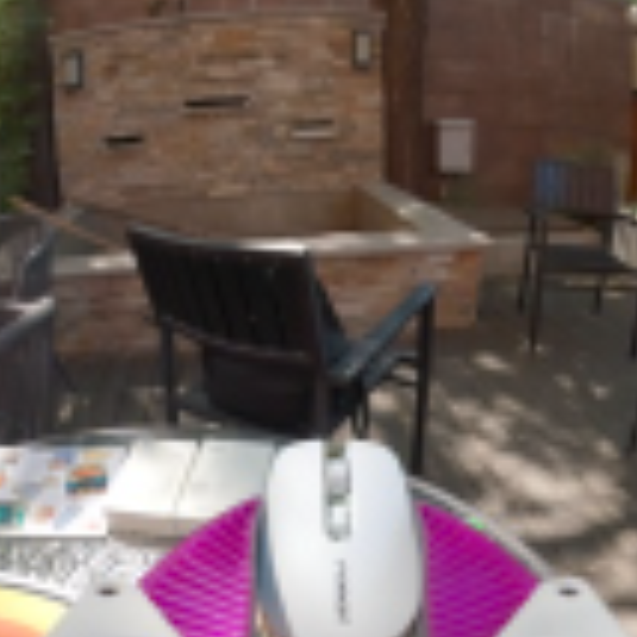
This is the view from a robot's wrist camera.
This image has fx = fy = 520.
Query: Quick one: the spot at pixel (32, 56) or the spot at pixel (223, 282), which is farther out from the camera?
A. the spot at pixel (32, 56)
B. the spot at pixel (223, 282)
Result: A
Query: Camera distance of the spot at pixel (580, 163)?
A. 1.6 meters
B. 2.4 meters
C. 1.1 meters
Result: B
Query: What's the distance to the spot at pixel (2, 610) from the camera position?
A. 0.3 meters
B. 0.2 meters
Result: A
